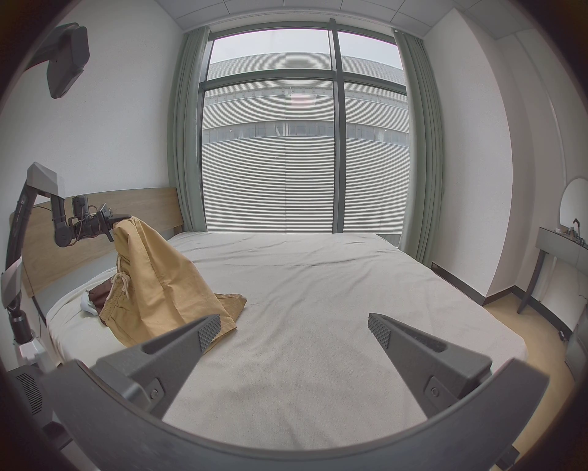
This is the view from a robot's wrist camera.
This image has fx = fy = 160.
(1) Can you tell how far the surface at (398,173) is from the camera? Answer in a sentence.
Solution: From where the picture was taken, the surface at (398,173) is about 4.5 feet away.
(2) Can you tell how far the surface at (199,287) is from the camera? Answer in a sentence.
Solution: From where the picture was taken, the surface at (199,287) is about 1.5 feet away.
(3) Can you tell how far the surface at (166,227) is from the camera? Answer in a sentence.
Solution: From where the picture was taken, the surface at (166,227) is about 4.0 feet away.
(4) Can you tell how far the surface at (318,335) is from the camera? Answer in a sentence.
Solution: From where the picture was taken, the surface at (318,335) is about 1.3 feet away.
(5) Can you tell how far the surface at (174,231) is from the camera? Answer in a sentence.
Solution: From where the picture was taken, the surface at (174,231) is about 4.5 feet away.
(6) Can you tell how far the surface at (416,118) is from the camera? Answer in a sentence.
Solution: From where the picture was taken, the surface at (416,118) is about 3.6 feet away.
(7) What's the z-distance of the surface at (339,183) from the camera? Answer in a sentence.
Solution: The camera is separated from the surface at (339,183) by 4.6 feet.
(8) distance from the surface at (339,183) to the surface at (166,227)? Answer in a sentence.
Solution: A string stretched from the surface at (339,183) to the surface at (166,227) would measure 5.5 feet.
